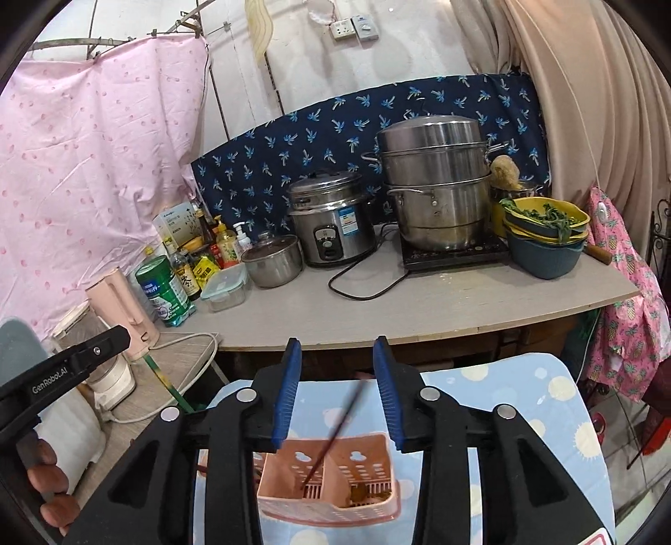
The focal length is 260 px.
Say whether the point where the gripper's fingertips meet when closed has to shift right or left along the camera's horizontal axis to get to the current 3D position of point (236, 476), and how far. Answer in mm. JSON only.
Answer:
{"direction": "left", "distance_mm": 26}

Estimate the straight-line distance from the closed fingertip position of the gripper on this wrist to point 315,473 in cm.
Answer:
22.4

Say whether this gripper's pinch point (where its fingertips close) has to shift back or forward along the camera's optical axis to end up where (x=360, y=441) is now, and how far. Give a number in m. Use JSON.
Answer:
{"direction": "forward", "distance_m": 0.072}

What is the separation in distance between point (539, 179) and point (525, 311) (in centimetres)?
56.2

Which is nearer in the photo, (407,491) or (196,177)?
(407,491)

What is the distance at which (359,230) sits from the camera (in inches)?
29.06

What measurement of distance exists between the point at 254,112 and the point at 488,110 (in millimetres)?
932

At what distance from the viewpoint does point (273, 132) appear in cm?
84.3

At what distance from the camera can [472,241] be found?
58.1 cm

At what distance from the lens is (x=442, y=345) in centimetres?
50.3

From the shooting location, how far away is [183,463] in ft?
0.173

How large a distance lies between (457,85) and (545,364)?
0.884 metres

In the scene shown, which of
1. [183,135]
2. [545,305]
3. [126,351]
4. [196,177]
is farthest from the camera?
[196,177]

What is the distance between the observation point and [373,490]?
0.245 metres

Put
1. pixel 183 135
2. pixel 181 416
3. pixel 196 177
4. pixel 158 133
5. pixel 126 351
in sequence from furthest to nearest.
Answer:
pixel 196 177
pixel 183 135
pixel 158 133
pixel 126 351
pixel 181 416

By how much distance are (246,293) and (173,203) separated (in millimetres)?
581

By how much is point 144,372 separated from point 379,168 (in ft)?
3.175

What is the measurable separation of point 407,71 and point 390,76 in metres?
0.071

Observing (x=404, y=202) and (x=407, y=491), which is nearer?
(x=407, y=491)

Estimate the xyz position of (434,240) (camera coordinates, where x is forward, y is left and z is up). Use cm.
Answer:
(59.4, -23.4, 10.1)

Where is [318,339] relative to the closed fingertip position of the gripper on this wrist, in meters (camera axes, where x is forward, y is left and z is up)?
(0.379, 0.038, -0.079)

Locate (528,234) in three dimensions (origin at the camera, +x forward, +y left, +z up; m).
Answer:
(0.446, -0.413, 0.102)

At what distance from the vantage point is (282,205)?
1.027 meters

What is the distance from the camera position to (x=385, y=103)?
2.385 ft

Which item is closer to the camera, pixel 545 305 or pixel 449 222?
pixel 545 305

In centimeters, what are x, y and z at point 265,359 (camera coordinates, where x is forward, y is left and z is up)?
(58.6, 17.1, -18.6)

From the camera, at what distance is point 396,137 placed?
1.665 feet
